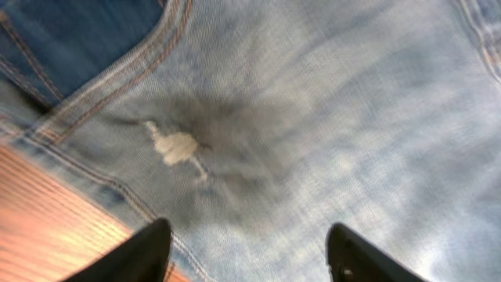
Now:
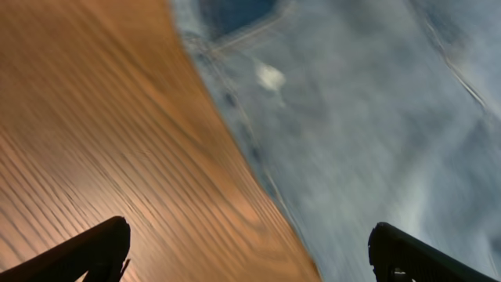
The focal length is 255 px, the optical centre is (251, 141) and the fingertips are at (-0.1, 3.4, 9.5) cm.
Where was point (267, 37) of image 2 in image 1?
[139, 76]
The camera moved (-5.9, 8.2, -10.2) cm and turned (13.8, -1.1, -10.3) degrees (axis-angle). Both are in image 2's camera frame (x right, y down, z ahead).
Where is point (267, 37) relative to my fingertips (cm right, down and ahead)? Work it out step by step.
Same point in image 1: (139, 76)
Lens distortion: small
With the camera's turn undone = (139, 76) rotated by (-13.8, 1.1, 10.3) degrees = (156, 121)
Shift in x = 156 − 267 = -111 px
Pixels from centre = 156 − 251 = -95 px
Depth = (focal length × move right − pixels from centre × move ahead) ÷ shift = (255 × (-5.9) − (-95) × (-10.2)) ÷ (-111) = (-1504.5 − 969) ÷ (-111) = -2473.5 ÷ (-111) = 22.3 cm
Right of the camera = (x − centre x) × depth ÷ focal length = (267 − 251) × 22.3 ÷ 255 = 1.4 cm
Down from the camera = (y − centre y) × depth ÷ focal length = (37 − 141) × 22.3 ÷ 255 = -9.1 cm
From the fingertips = (right, down, depth) − fingertips = (1.4, -9.1, 22.3) − (-0.1, 3.4, 9.5) = (1.5, -12.5, 12.8) cm
Would closing now pinch that exact spot? no
